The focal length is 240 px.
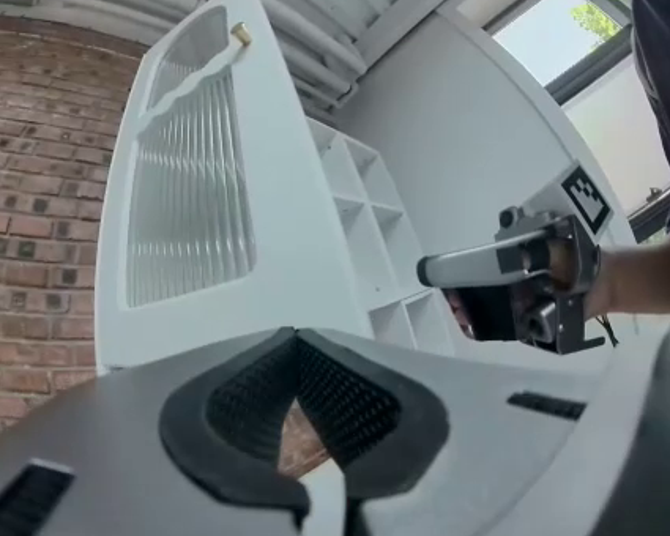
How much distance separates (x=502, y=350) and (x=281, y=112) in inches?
44.61

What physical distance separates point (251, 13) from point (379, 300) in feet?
2.35

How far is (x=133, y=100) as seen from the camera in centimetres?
25.7

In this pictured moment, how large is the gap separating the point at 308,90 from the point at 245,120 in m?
1.35

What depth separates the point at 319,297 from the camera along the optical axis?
146 millimetres

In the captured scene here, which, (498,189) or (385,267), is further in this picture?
(498,189)

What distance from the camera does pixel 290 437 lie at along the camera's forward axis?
666 millimetres

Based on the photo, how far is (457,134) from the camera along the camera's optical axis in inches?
40.99

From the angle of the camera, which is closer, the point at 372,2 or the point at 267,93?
the point at 267,93

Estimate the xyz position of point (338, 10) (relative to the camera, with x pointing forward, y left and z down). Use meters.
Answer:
(0.945, -0.093, -1.560)

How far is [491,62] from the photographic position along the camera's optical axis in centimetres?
84.4

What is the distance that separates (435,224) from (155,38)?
1.65 meters

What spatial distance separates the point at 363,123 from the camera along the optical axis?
4.560 ft

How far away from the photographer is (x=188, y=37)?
267mm

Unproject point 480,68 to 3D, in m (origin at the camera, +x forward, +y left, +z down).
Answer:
(0.889, -0.806, -0.969)

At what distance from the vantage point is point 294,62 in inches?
36.25

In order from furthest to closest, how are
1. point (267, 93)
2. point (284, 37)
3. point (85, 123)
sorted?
point (284, 37) → point (85, 123) → point (267, 93)

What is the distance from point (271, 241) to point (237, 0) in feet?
1.33

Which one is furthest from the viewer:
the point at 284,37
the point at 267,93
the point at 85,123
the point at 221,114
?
the point at 284,37

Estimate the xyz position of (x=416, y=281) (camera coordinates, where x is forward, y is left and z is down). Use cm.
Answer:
(95.2, -32.5, 5.8)

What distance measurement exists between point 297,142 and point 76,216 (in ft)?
2.10

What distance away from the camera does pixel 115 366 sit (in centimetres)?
18.6

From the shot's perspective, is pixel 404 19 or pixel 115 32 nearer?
pixel 115 32
